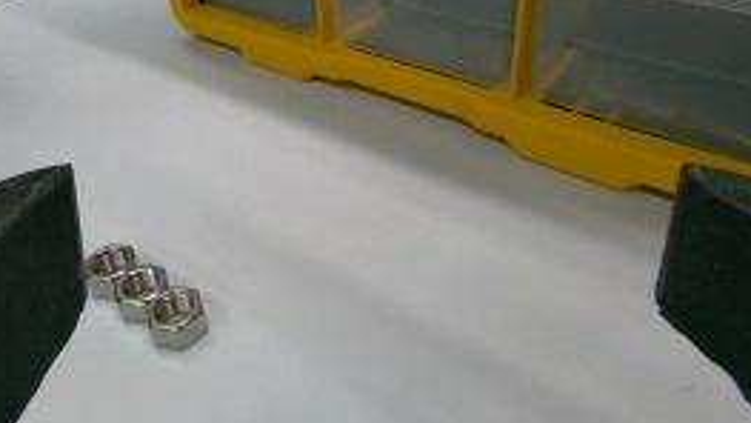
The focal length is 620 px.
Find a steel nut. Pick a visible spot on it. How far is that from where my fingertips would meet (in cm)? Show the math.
Where the fingertips would meet: pixel (362, 184), depth ≈ 11.2 cm
Steel nut: pixel (178, 312), depth ≈ 24.1 cm
Ahead = object depth − fingertip depth = 24.1 − 11.2 = 12.9 cm
Right of the fingertips ≈ -6.1 cm
Down from the fingertips ≈ 5.8 cm
Straight-line distance = √(ahead² + right² + down²) = √(12.9² + (-6.1)² + 5.8²) = 15.4 cm
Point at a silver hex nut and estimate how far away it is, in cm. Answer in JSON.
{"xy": [115, 258], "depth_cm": 26.3}
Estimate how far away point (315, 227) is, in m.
0.276
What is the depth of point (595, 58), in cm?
26.6
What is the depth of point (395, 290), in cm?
24.2
